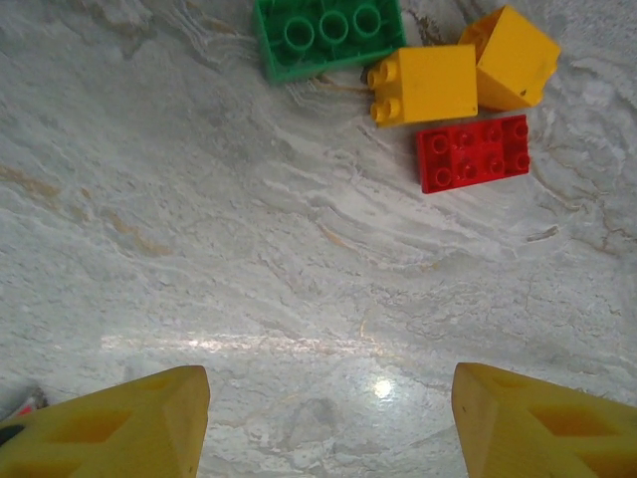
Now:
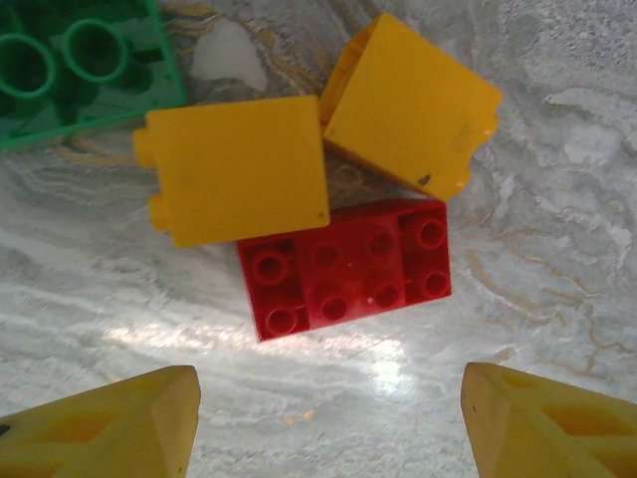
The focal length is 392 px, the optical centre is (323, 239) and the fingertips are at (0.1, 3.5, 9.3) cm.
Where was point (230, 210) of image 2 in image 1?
[432, 103]
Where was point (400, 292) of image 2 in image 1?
[503, 167]
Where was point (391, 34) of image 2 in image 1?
[509, 14]
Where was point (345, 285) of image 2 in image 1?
[476, 158]
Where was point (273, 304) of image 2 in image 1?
[438, 168]
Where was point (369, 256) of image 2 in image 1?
[489, 141]
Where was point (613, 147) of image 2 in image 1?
[610, 95]
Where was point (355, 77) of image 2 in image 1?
[493, 34]
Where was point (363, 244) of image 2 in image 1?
[486, 134]
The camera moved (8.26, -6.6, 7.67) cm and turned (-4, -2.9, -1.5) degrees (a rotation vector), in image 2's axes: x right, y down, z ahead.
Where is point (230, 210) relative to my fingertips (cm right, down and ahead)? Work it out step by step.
In image 1: (432, 103)
Lens distortion: small
Corrected for the turn = (432, 103) rotated by (4, 2.9, 1.5) degrees = (461, 72)
Disparity in x = 461 - 230 = 231 px
Pixels from centre = 461 - 323 = 138 px
Depth = (focal length * move right - pixels from centre * move ahead) / disparity = (392 * 8.26 - 138 * 7.67) / 231 = (3237.92 - 1058.46) / 231 = 2179.46 / 231 = 9.4 cm
Right of the camera = (x - centre x) * depth / focal length = (230 - 323) * 9.4 / 392 = -2.2 cm
Down from the camera = (y - centre y) * depth / focal length = (210 - 239) * 9.4 / 392 = -0.7 cm
From the fingertips = (right, down, depth) - fingertips = (-2.2, -0.7, 9.4) - (0.1, 3.5, 9.3) = (-2.3, -4.2, 0.1) cm
Between the fingers? no
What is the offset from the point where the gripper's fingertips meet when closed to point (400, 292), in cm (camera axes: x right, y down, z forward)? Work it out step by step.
In image 1: (503, 167)
Lens distortion: small
Corrected for the turn = (503, 167) rotated by (4, 2.9, 1.5) degrees = (533, 141)
Disparity in y = 141 - 292 = -151 px
Pixels from centre = 141 - 239 = -98 px
Depth = (focal length * move down - pixels from centre * move ahead) / disparity = (392 * (-6.6) - (-98) * 7.67) / (-151) = (-2587.2 - (-751.66)) / (-151) = -1835.54 / (-151) = 12.2 cm
Right of the camera = (x - centre x) * depth / focal length = (400 - 323) * 12.2 / 392 = 2.4 cm
Down from the camera = (y - centre y) * depth / focal length = (292 - 239) * 12.2 / 392 = 1.6 cm
From the fingertips = (right, down, depth) - fingertips = (2.4, 1.6, 12.2) - (0.1, 3.5, 9.3) = (2.3, -1.9, 2.9) cm
Between the fingers? no
